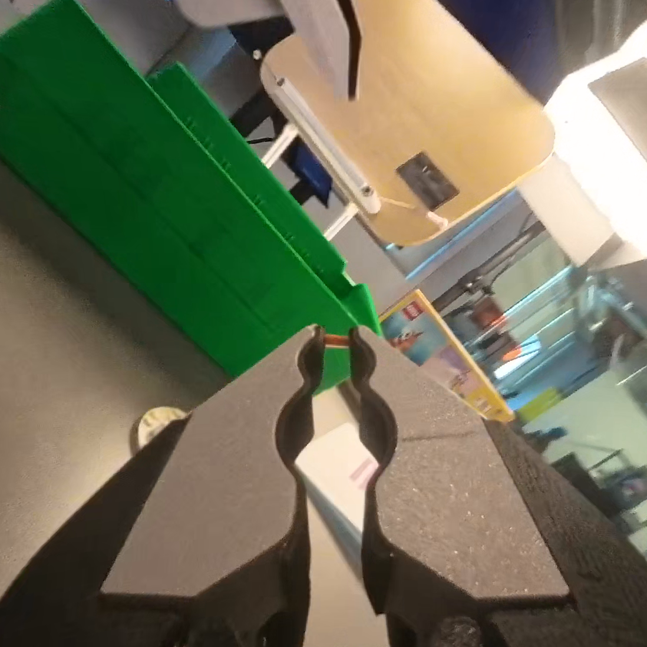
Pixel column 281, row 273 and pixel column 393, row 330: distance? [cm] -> 29.8
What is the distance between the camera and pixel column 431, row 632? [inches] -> 2.6
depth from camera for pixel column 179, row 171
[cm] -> 30.3
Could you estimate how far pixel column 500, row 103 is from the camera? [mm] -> 576
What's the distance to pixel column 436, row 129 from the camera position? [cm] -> 57.8
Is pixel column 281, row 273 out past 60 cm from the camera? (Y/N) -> N
